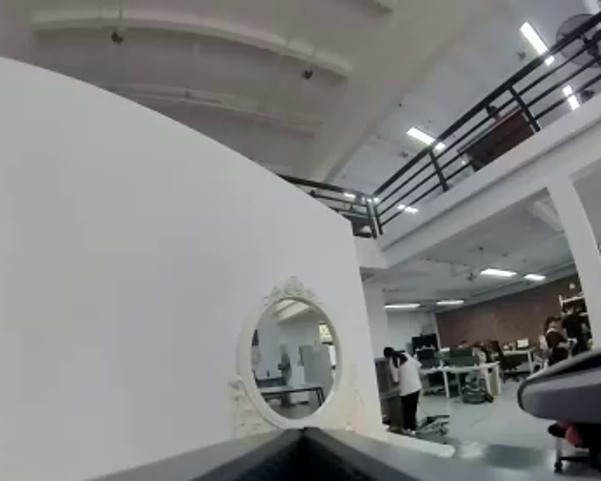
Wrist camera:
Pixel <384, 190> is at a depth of 441 centimeters.
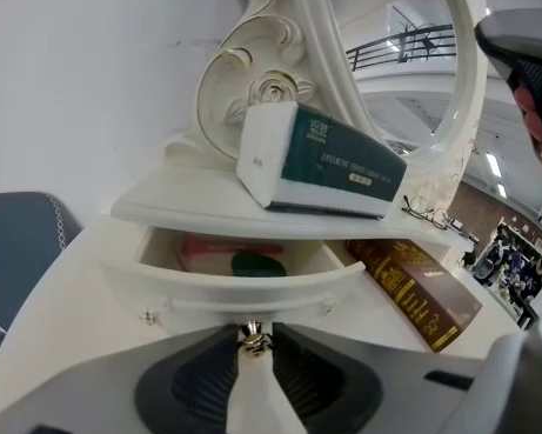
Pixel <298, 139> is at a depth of 11 centimeters.
